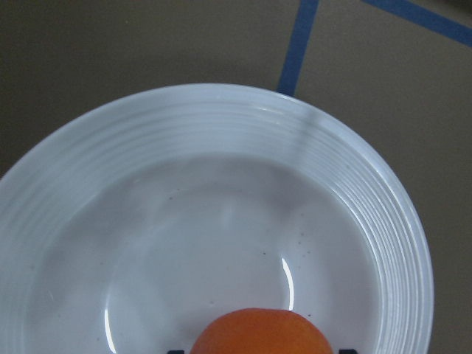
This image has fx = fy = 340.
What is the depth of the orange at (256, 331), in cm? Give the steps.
Physical size ≈ 5.1 cm
Edges: (204, 331), (318, 331)
Apparent size = 318 - 204 = 114 px
Distance = focal length · physical size / apparent size = 340 · 5.1 / 114 = 15.2 cm
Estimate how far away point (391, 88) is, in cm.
19.6
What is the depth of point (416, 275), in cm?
17.3
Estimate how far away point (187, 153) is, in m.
0.15
